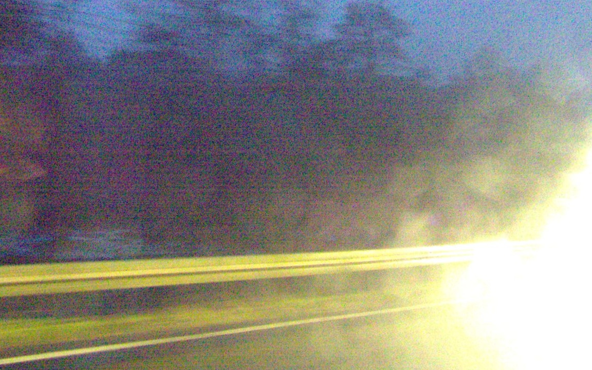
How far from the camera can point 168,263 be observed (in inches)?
233

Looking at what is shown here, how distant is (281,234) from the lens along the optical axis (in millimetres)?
28746

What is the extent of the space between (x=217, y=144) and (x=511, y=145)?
28681 millimetres

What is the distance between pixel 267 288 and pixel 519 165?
24635 mm

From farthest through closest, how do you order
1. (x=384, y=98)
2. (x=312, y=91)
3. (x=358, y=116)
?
(x=358, y=116) > (x=384, y=98) > (x=312, y=91)

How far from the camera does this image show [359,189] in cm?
4635

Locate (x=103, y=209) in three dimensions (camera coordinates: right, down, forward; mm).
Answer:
(-2275, 279, 5810)

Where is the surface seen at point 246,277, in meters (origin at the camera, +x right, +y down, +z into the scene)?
(-0.66, 1.19, 6.67)

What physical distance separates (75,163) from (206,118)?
15.2 m

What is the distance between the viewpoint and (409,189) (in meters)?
40.7

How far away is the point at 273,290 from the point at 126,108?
1270 centimetres

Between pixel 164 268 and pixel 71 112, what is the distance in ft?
87.6

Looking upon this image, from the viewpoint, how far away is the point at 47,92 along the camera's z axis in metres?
25.6

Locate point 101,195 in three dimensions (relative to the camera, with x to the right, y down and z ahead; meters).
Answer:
(-2.34, 0.12, 5.91)

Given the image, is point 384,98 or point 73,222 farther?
point 384,98

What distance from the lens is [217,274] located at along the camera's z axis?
245 inches

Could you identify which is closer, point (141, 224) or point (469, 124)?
point (141, 224)

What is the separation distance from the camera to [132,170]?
31.3 m

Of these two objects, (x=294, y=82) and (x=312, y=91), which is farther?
(x=312, y=91)

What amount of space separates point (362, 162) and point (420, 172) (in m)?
5.07

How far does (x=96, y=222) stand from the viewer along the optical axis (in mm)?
5867

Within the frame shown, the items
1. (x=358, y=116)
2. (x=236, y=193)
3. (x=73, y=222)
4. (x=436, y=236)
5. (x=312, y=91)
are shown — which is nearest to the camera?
(x=436, y=236)

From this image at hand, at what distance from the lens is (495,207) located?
53612 millimetres
